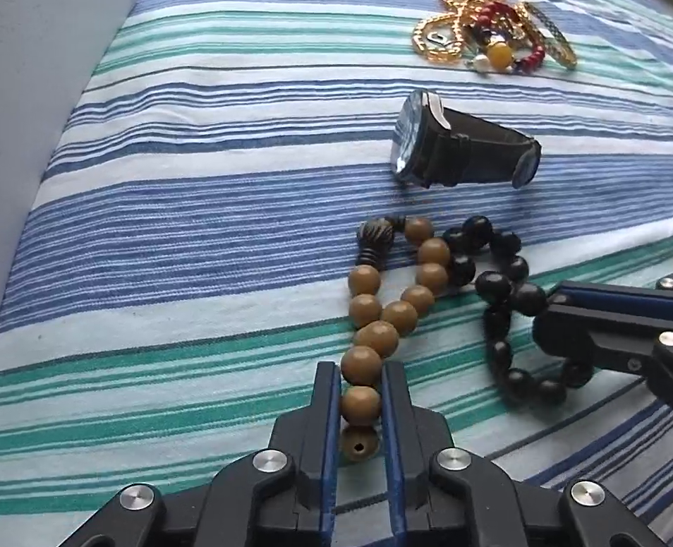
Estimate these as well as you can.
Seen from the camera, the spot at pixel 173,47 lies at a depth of 20.2 cm.
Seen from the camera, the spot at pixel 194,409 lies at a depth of 12.2 cm.
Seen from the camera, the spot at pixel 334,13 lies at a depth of 24.2 cm.
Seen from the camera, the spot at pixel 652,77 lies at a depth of 31.0 cm.
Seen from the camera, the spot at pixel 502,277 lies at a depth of 14.1 cm.
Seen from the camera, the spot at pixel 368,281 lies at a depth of 14.5 cm.
